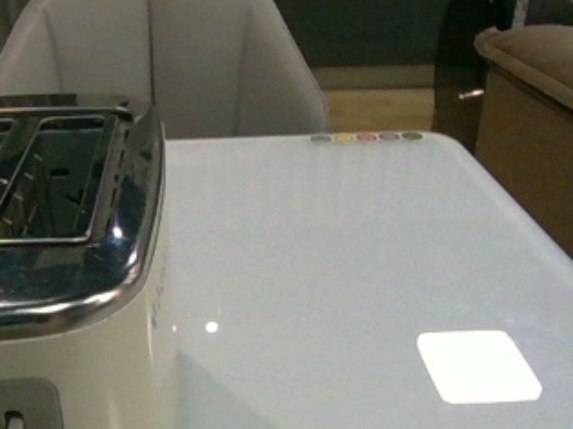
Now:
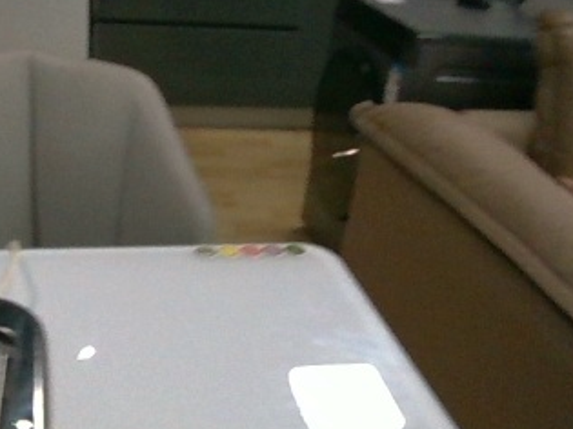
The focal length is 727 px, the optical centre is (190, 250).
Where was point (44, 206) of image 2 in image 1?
[163, 118]
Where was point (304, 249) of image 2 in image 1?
[422, 136]
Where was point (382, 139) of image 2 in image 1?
[508, 62]
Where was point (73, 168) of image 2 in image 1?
[190, 79]
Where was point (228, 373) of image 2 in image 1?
[342, 229]
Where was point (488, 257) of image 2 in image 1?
out of view
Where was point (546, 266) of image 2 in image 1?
out of view
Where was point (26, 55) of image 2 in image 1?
out of view
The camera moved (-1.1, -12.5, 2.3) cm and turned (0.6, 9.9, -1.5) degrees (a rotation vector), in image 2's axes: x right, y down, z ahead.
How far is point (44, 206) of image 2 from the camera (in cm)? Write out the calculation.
Match in image 1: (163, 118)
Lens distortion: small
Corrected for the turn = (163, 118) rotated by (-0.6, -9.9, 1.5) degrees = (39, 121)
Shift in y = 121 - 206 = -85 px
Pixels from centre = 121 - 250 = -129 px
Depth = (focal length * move down - pixels from centre * move ahead) / shift = (727 * (-12.5) - (-129) * 2.3) / (-85) = (-9087.5 - (-296.7)) / (-85) = -8790.8 / (-85) = 103.4 cm
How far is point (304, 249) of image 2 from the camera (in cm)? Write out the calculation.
Match in image 1: (422, 136)
Lens distortion: small
Corrected for the turn = (422, 136) rotated by (-0.6, -9.9, 1.5) degrees = (292, 152)
Shift in y = 152 - 249 = -97 px
Pixels from centre = 152 - 250 = -98 px
Depth = (focal length * move down - pixels from centre * move ahead) / shift = (727 * (-12.5) - (-98) * 2.3) / (-97) = (-9087.5 - (-225.4)) / (-97) = -8862.1 / (-97) = 91.4 cm
